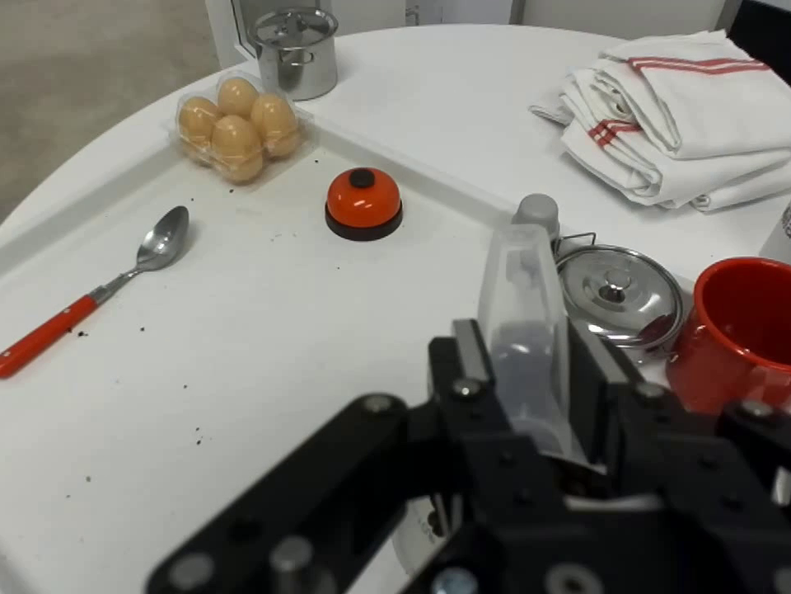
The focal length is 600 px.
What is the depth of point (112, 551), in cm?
36.7
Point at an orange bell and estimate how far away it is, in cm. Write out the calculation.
Pixel: (363, 203)
Opposite edges: (325, 204), (401, 204)
Apparent size = 401 - 325 = 76 px
Actual size ≈ 6.5 cm
Depth = focal length × actual size / apparent size = 600 × 6.5 / 76 = 51.3 cm
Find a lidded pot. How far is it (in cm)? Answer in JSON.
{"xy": [620, 297], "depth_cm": 42.8}
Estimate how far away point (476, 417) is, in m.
0.12
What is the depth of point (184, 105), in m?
0.55
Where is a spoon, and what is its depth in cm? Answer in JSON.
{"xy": [89, 292], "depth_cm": 49.7}
